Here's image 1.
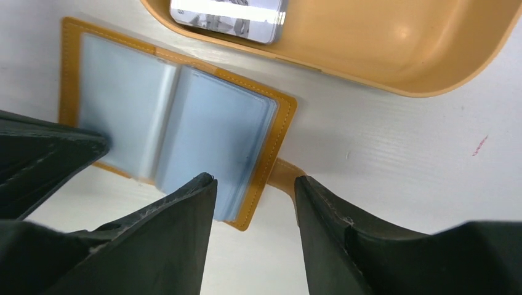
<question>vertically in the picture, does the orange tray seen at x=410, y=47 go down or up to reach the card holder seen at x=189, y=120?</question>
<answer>down</answer>
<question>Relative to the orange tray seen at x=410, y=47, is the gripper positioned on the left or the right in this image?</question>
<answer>left</answer>
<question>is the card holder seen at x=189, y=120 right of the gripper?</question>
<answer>no</answer>
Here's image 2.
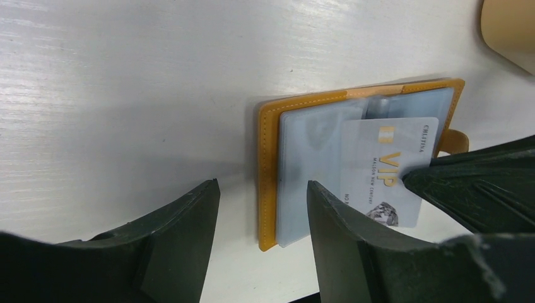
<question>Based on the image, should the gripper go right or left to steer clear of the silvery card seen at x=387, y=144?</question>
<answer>left</answer>
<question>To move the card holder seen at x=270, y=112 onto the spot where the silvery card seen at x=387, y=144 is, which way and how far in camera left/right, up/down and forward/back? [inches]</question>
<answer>right 2.9 in, then down 0.6 in, then forward 1.2 in</answer>
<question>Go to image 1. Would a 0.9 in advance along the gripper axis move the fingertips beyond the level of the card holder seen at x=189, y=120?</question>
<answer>no</answer>
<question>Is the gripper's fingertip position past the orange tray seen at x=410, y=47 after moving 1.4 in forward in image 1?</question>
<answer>no</answer>
